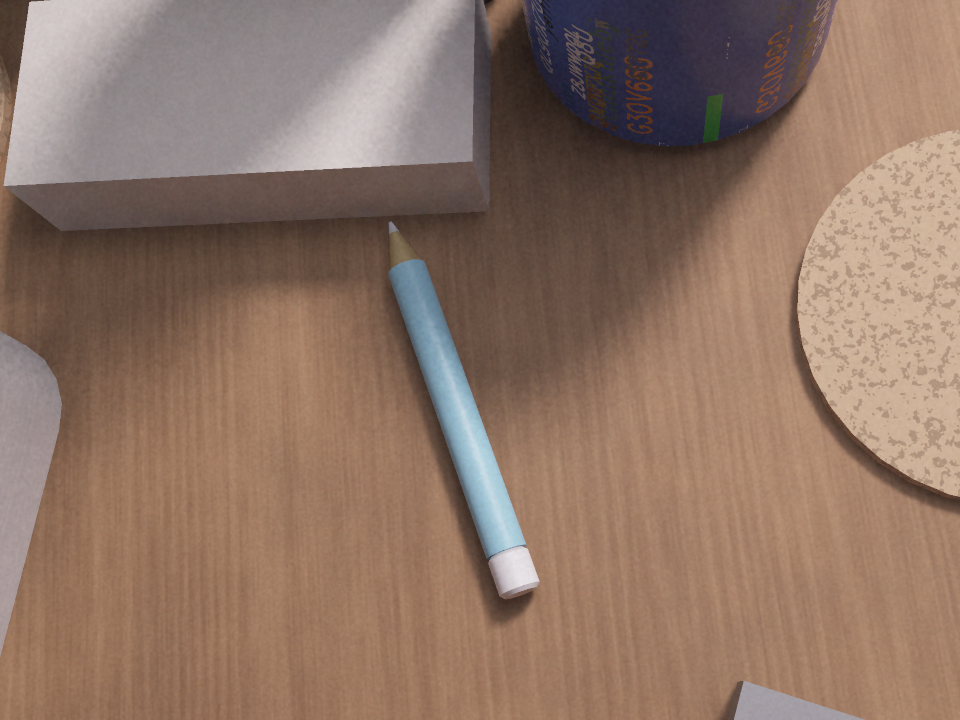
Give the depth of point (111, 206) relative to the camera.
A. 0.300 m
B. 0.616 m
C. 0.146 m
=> A
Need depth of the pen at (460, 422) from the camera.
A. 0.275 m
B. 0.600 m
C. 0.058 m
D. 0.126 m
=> A
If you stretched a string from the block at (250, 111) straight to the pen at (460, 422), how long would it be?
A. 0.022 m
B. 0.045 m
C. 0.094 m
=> C
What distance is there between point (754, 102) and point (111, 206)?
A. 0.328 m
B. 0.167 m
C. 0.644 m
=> B
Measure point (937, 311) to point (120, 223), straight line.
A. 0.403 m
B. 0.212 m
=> B
